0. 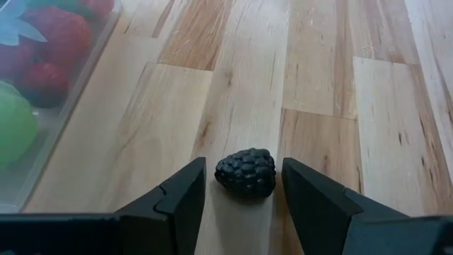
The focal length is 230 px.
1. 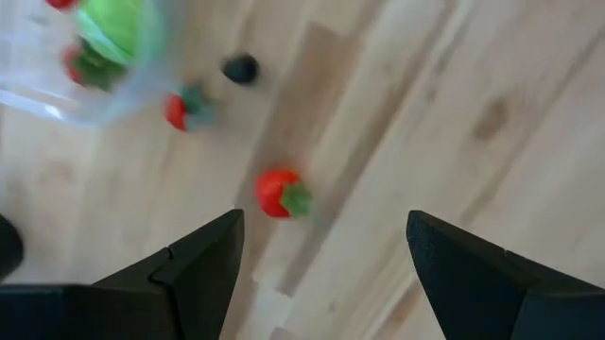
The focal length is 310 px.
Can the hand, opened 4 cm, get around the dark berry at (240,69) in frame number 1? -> yep
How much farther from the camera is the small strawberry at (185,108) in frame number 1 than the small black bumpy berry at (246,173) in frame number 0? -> 12.5 cm
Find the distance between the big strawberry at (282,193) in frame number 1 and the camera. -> 22.8 cm
